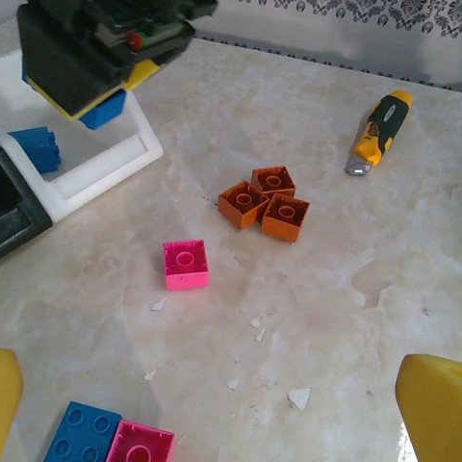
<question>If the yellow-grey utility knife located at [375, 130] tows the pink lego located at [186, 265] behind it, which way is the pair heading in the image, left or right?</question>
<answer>right</answer>
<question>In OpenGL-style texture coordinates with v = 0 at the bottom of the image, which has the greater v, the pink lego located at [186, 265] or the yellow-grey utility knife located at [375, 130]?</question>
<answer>the yellow-grey utility knife</answer>
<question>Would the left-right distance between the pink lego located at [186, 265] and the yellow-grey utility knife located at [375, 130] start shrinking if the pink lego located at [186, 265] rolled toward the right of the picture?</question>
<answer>yes</answer>
